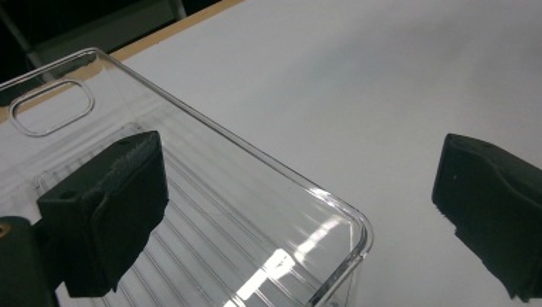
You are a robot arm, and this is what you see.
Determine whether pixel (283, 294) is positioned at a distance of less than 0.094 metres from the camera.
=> No
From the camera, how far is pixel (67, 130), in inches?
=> Maybe 10 inches.
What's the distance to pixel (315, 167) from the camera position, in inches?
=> Depth: 9 inches.
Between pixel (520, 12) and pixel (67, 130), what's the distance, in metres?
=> Best guess: 0.48 metres.
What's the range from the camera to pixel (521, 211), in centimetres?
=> Maybe 7 centimetres.
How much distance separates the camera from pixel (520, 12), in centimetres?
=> Looks like 34 centimetres.
